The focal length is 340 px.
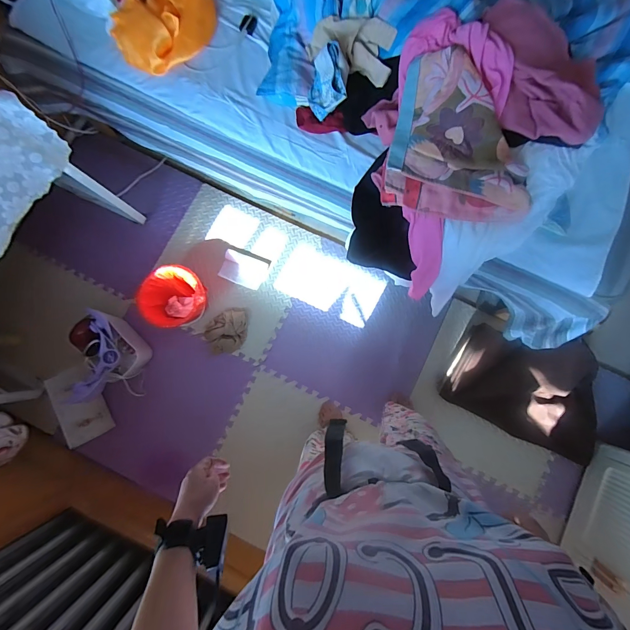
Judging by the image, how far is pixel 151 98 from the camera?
95.2 centimetres

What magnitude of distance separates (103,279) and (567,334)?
1.67 m

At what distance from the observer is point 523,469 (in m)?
1.19

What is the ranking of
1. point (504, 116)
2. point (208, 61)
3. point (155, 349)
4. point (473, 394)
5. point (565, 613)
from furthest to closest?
point (155, 349), point (473, 394), point (208, 61), point (504, 116), point (565, 613)

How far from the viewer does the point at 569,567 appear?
0.817 ft

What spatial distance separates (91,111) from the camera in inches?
43.31

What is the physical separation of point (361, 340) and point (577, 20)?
1.13 metres

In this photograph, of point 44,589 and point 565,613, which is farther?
point 44,589

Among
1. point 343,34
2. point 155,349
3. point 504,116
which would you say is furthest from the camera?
point 155,349

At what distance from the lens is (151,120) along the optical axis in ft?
3.37

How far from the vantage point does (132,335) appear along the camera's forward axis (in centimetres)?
130.7

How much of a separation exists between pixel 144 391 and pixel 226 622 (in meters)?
1.22

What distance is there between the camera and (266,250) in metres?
1.36

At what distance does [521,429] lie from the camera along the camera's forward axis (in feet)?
3.92

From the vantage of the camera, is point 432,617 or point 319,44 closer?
point 432,617

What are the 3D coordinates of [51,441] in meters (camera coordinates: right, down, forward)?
(-0.954, 0.456, 1.312)

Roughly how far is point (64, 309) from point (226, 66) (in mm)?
1164

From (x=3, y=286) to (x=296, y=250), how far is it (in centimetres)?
108.8

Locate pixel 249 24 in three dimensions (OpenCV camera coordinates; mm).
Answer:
(-185, -825, 926)

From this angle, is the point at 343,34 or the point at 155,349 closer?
the point at 343,34

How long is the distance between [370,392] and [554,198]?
2.811ft

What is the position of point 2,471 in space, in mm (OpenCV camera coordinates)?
(-915, 457, 1073)

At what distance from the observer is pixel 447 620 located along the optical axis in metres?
0.22
